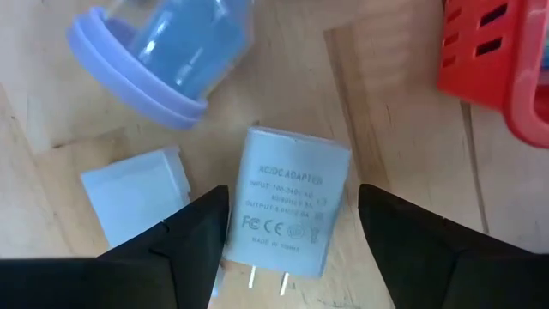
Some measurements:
To center the lavender lid on the tool axis, the gripper moves 4.6 centimeters to the left and 4.7 centimeters up.
Relative to my fingers, the red tray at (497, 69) is on my right.
Relative to the camera, the white adapter sits at a depth of 9.5 centimeters.
To reach the flat white block, the hand has to go left.
